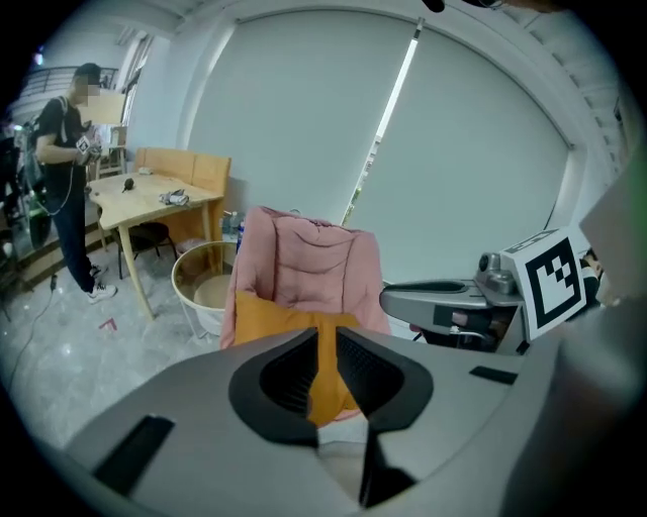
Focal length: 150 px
### Say which is more distant from the camera: the orange cushion at (327, 347) or the spot at (200, 287).
Options: the spot at (200, 287) | the orange cushion at (327, 347)
the spot at (200, 287)

### Say which is more distant from the camera: the spot at (309, 193) or the spot at (213, 320).
Options: the spot at (309, 193) | the spot at (213, 320)
the spot at (309, 193)

### Say which is more distant from the camera: the spot at (270, 147) or the spot at (397, 150).
Options: the spot at (397, 150) | the spot at (270, 147)
the spot at (270, 147)

### Say which is more distant from the camera: the spot at (429, 163) or the spot at (387, 330).
Options: the spot at (387, 330) | the spot at (429, 163)
the spot at (429, 163)

